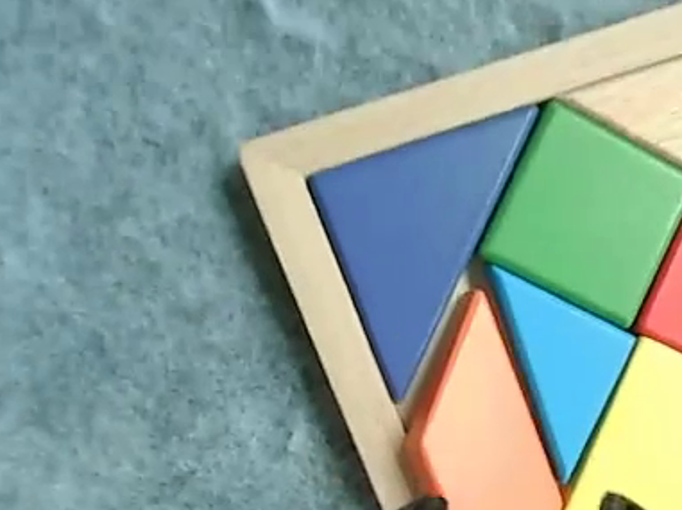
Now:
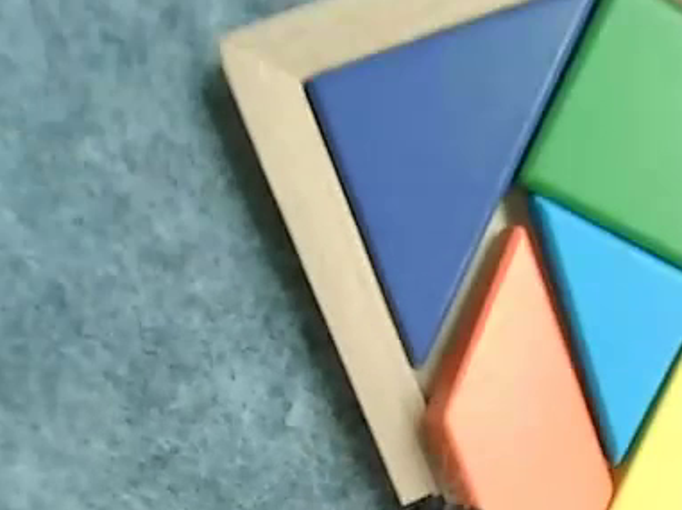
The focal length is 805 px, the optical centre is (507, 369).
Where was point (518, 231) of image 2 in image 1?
[478, 293]
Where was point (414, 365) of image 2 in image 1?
[395, 400]
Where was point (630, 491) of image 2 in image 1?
[576, 506]
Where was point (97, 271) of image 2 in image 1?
[131, 323]
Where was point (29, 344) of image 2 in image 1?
[72, 383]
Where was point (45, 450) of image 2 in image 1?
[82, 471]
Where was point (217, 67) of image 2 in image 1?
[236, 166]
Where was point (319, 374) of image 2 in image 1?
[315, 409]
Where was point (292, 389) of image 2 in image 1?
[293, 420]
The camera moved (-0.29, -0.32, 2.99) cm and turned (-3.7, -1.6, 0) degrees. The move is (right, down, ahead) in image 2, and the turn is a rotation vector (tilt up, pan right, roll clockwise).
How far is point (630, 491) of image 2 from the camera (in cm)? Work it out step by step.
Same point in image 1: (576, 506)
Lens distortion: small
Without the rotation = (576, 506) rotated by (3.7, 1.6, 0) degrees = (598, 453)
Shift in y = 453 - 491 = -38 px
Pixels from centre = 453 - 369 = 84 px
Depth = (focal length · move down - pixels from centre · move ahead) / shift = (805 · (-0.32) - 84 · 2.99) / (-38) = (-257.6 - 251.16) / (-38) = -508.76 / (-38) = 13.4 cm
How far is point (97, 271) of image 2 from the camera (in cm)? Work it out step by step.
Same point in image 1: (131, 323)
Lens distortion: small
Without the rotation = (131, 323) rotated by (3.7, 1.6, 0) degrees = (156, 271)
Shift in x = 156 - 97 = 59 px
Pixels from centre = 156 - 507 = -351 px
Depth = (focal length · move right - pixels from centre · move ahead) / shift = (805 · (-0.29) - (-351) · 2.99) / 59 = (-233.45 - (-1049.49)) / 59 = 816.04 / 59 = 13.8 cm
